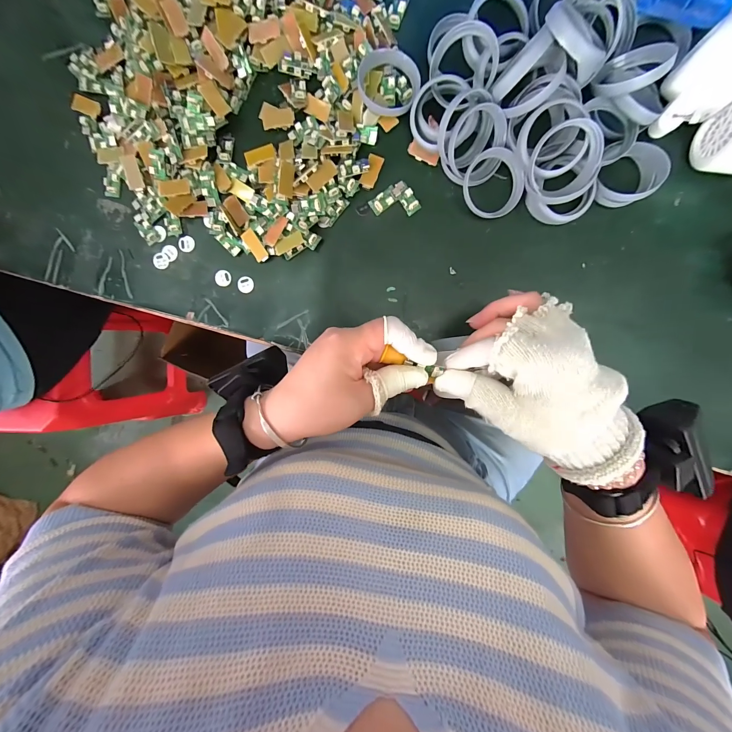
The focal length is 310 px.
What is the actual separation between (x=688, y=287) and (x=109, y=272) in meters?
0.61

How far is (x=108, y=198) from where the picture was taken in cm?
33.6

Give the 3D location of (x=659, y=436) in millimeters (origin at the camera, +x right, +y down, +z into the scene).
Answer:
(212, 51, 224)

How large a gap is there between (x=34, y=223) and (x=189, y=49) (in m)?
0.25

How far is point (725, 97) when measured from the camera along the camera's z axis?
270mm

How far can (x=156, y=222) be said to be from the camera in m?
0.33

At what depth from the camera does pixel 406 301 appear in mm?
324

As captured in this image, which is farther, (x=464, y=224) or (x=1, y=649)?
(x=464, y=224)

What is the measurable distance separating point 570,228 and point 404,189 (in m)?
0.17

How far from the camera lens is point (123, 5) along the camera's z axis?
0.32m

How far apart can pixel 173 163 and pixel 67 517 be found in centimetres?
33.1

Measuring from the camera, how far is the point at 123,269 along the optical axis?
337 millimetres

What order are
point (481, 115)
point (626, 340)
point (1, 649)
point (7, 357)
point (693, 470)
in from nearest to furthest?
point (1, 649), point (693, 470), point (481, 115), point (626, 340), point (7, 357)

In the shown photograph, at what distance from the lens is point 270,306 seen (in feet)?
1.08

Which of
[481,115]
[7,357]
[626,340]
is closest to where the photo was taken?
[481,115]

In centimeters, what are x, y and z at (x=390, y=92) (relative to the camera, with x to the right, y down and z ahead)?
(2.4, -27.0, 30.6)

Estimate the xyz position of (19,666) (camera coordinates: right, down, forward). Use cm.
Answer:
(-16.4, 14.2, 14.7)

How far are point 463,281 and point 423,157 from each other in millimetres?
131

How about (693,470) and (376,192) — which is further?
(376,192)

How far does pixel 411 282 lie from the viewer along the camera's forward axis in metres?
0.32

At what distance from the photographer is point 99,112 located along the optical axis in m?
0.33

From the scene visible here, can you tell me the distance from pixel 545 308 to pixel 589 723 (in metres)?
0.23

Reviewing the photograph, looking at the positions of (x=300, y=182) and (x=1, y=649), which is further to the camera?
(x=300, y=182)
